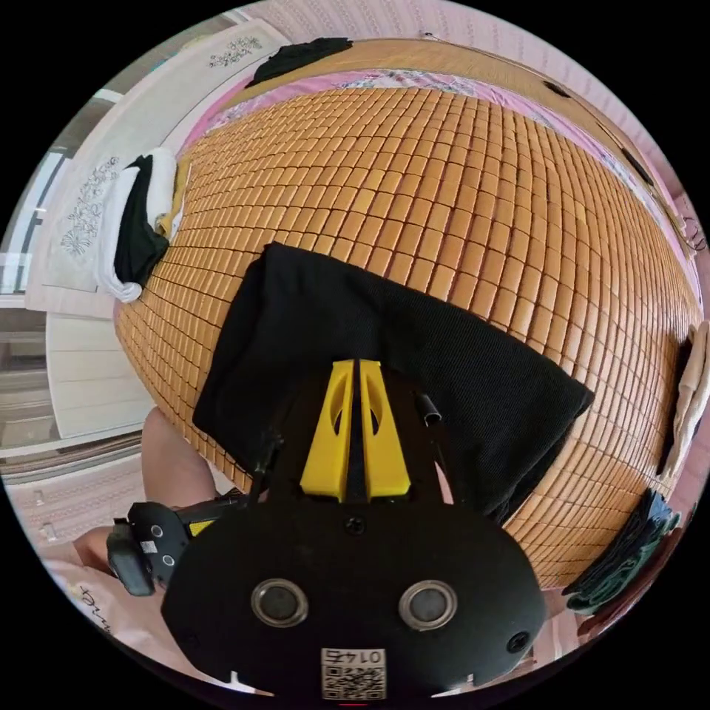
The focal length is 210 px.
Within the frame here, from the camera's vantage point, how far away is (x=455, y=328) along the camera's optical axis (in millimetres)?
165

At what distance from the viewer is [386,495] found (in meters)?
0.057

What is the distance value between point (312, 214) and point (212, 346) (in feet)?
0.776

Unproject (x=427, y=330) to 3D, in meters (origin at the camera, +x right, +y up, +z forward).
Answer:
(0.062, 0.029, 0.173)

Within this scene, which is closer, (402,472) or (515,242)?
(402,472)

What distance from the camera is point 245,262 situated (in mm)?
253

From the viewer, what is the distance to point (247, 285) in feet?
0.778

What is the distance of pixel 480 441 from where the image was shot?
158 mm

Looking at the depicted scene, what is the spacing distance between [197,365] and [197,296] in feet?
0.378

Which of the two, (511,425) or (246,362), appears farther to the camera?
(246,362)

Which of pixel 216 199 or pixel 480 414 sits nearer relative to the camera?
pixel 480 414

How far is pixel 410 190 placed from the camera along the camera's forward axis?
19.8 centimetres

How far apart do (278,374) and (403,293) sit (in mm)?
153

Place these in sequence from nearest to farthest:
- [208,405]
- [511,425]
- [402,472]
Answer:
[402,472]
[511,425]
[208,405]

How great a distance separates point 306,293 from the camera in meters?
0.203

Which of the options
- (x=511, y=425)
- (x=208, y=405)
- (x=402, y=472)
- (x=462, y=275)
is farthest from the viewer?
(x=208, y=405)

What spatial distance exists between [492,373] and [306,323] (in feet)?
0.591

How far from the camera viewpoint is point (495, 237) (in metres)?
0.178

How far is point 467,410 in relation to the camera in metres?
0.161

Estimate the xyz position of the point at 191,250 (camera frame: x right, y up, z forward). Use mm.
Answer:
(-316, 215, 288)

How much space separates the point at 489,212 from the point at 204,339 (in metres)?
0.431

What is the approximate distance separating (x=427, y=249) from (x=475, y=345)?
11.9 centimetres

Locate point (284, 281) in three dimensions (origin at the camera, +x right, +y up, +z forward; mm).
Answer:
(-78, 88, 207)
